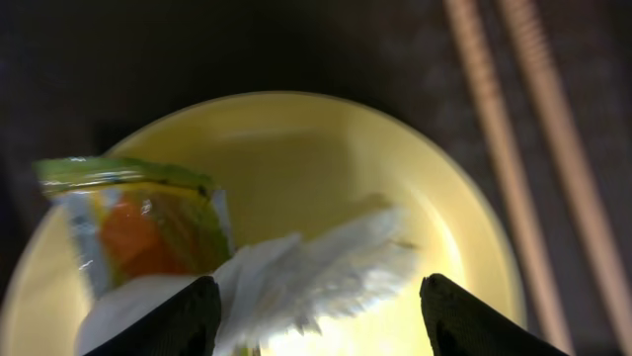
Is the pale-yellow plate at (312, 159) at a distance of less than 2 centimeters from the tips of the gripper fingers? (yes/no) no
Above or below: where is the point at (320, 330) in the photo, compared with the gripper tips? below
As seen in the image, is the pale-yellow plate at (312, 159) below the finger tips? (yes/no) no
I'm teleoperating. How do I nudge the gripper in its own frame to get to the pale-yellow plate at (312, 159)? left 0.2 centimeters, up 2.2 centimeters and forward 4.9 centimeters
